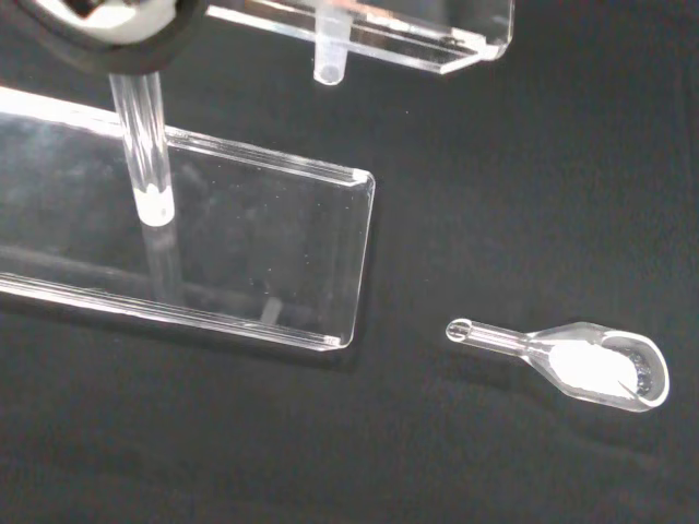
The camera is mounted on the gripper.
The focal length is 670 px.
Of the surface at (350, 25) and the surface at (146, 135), the surface at (350, 25) is higher.
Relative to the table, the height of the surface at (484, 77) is 0.0cm.
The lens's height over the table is 28.9cm.
